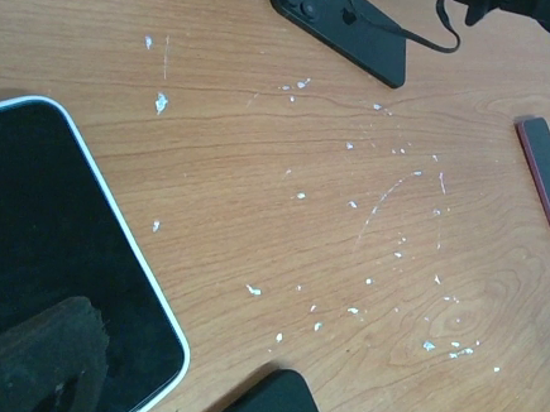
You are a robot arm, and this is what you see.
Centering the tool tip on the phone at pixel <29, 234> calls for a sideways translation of 130 mm left.
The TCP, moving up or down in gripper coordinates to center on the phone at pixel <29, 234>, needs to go 50 mm down.
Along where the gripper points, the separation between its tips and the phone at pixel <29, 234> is 101 mm.
